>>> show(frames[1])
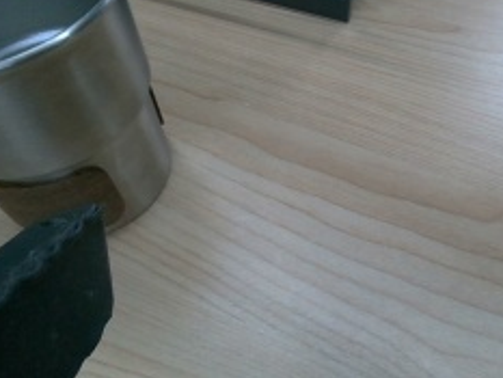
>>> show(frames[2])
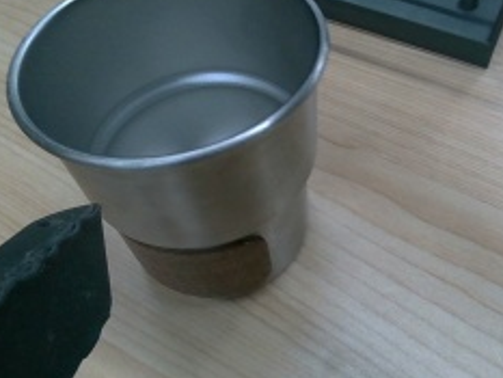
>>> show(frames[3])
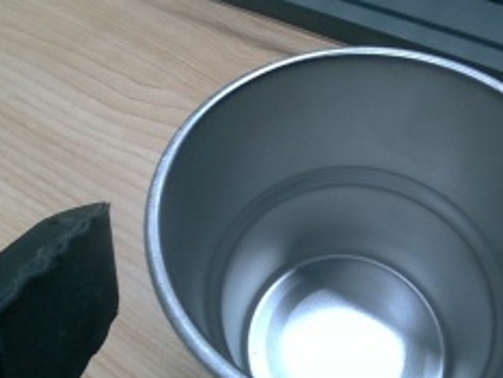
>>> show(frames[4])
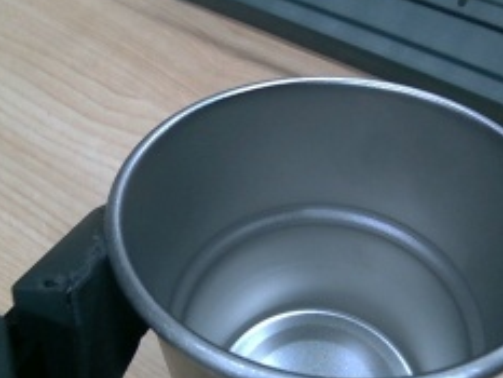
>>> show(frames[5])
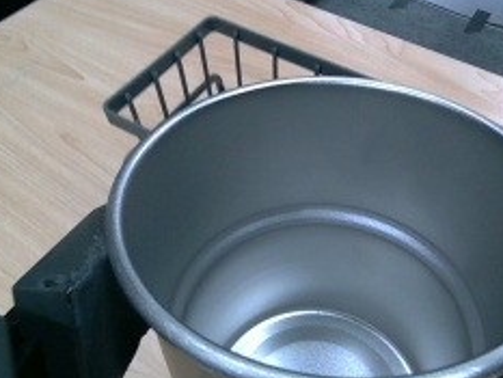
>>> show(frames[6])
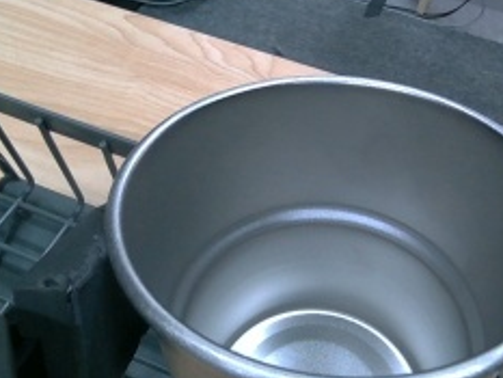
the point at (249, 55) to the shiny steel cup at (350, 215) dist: 260 millimetres.
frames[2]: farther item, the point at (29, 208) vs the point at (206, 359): The point at (29, 208).
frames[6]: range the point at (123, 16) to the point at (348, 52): 1091 millimetres.
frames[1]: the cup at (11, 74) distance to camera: 113 millimetres.
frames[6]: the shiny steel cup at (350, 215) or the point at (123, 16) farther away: The point at (123, 16).
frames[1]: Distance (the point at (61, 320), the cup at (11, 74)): 66 millimetres.
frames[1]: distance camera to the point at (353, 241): 169 millimetres.
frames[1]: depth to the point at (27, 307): 67 millimetres.
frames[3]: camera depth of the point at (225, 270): 111 millimetres.
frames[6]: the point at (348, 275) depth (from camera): 121 millimetres.
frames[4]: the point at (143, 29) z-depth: 258 millimetres.
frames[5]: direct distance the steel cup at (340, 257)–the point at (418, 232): 22 millimetres.
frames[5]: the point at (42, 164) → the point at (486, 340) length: 337 millimetres.
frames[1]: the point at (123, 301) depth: 166 millimetres.
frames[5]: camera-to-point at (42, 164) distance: 356 millimetres.
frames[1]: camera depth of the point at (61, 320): 75 millimetres.
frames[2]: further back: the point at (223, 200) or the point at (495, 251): The point at (495, 251).
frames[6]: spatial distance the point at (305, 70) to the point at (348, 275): 243 millimetres.
